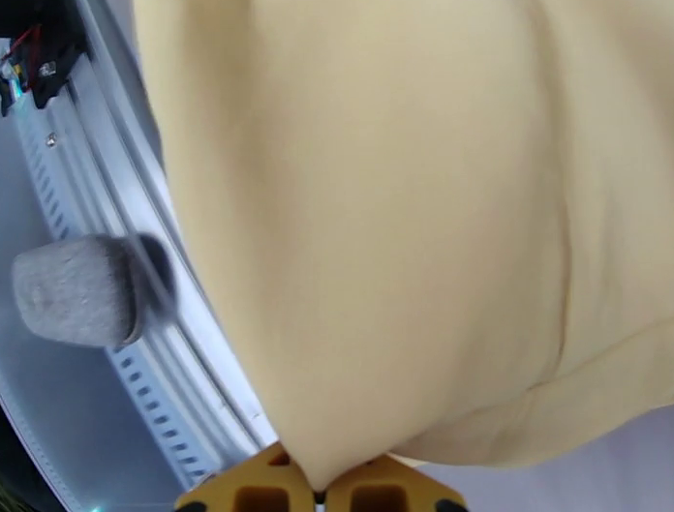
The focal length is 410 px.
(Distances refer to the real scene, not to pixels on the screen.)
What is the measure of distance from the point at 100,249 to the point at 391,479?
0.555 ft

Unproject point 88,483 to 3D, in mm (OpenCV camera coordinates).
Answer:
(-277, 257, 333)

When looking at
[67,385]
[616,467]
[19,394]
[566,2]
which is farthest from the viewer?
[19,394]

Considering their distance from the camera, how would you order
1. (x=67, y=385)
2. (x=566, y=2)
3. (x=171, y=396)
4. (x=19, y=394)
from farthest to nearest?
(x=19, y=394) > (x=67, y=385) > (x=171, y=396) > (x=566, y=2)

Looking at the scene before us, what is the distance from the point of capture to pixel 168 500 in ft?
0.86

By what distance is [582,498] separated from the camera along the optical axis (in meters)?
0.14

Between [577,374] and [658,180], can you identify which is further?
[577,374]

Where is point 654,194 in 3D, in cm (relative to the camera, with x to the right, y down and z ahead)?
(11.5, -2.2, 11.0)

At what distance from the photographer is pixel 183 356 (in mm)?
207

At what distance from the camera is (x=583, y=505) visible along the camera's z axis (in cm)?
13.8

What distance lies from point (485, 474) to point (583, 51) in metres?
0.18

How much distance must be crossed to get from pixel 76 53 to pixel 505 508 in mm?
357

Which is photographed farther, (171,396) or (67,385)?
(67,385)

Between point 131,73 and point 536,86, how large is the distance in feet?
0.64

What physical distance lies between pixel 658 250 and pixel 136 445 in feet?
1.11

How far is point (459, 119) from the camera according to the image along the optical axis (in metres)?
0.13

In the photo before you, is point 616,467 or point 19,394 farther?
point 19,394

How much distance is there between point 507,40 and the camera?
117mm

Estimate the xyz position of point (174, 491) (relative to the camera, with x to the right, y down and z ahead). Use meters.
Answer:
(-0.122, 0.180, 0.252)

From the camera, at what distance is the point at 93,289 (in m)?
0.17

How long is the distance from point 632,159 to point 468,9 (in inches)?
3.14

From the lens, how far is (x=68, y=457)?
33.7 cm

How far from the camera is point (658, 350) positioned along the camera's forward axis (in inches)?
4.60
